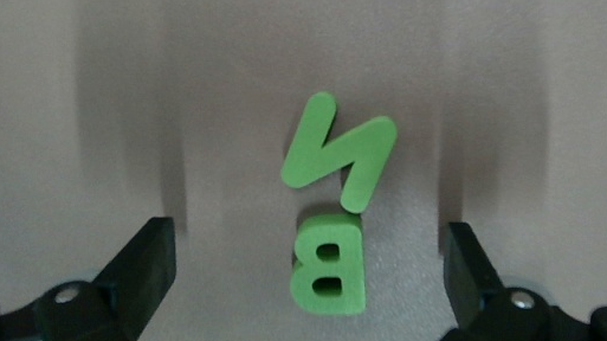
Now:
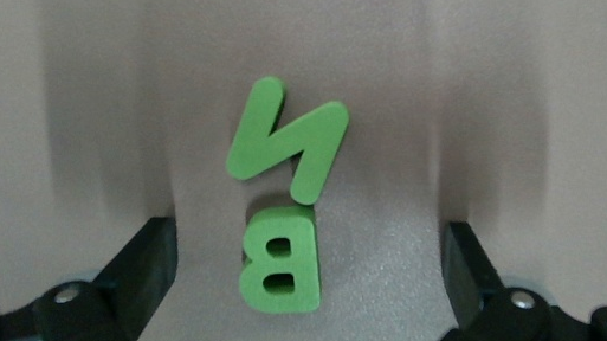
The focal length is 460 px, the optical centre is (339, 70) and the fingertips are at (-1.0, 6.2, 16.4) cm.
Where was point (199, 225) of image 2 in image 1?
[248, 228]
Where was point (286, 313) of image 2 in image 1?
[333, 314]
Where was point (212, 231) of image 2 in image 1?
[263, 234]
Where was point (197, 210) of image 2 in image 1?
[245, 213]
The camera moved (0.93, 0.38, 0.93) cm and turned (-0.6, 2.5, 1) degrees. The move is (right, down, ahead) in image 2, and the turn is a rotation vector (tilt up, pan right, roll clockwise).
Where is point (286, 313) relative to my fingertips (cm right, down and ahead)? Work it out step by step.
Match in image 1: (333, 314)
Lens distortion: small
Without the rotation = (333, 314) rotated by (0.6, -2.5, -1) degrees = (317, 308)
Parallax in x = 317 − 286 = 31 px
Pixels from centre = 317 − 339 = -22 px
Depth = (focal length × move right − pixels from centre × move ahead) ÷ parallax = (460 × 0.93 − (-22) × 0.93) ÷ 31 = (427.8 − (-20.46)) ÷ 31 = 448.26 ÷ 31 = 14.5 cm
Right of the camera = (x − centre x) × depth ÷ focal length = (286 − 339) × 14.5 ÷ 460 = -1.7 cm
Down from the camera = (y − centre y) × depth ÷ focal length = (313 − 70) × 14.5 ÷ 460 = 7.7 cm
From the fingertips = (right, down, depth) − fingertips = (-1.7, 7.7, 14.5) − (-1.0, 6.2, 16.4) = (-0.7, 1.5, -1.9) cm
Would closing now pinch that exact spot? maybe
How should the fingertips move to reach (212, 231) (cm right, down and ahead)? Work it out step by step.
Match in image 1: (263, 234)
Lens distortion: small
Without the rotation = (263, 234) rotated by (0.6, -2.5, -1) degrees = (245, 231)
Parallax in x = 245 − 212 = 33 px
Pixels from centre = 245 − 339 = -94 px
Depth = (focal length × move right − pixels from centre × move ahead) ÷ parallax = (460 × 0.93 − (-94) × 0.93) ÷ 33 = (427.8 − (-87.42)) ÷ 33 = 515.22 ÷ 33 = 15.6 cm
Right of the camera = (x − centre x) × depth ÷ focal length = (212 − 339) × 15.6 ÷ 460 = -4.3 cm
Down from the camera = (y − centre y) × depth ÷ focal length = (231 − 70) × 15.6 ÷ 460 = 5.5 cm
From the fingertips = (right, down, depth) − fingertips = (-4.3, 5.5, 15.6) − (-1.0, 6.2, 16.4) = (-3.3, -0.7, -0.8) cm
Would closing now pinch that exact spot? maybe
